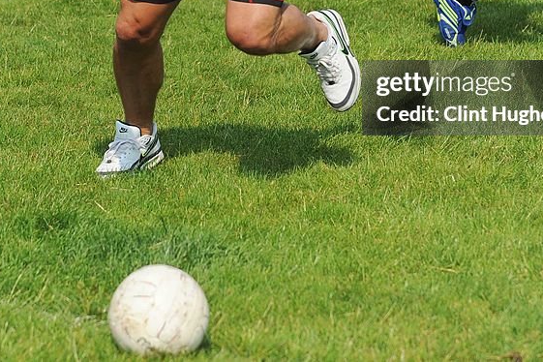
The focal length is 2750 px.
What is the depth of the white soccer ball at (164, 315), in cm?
858.6
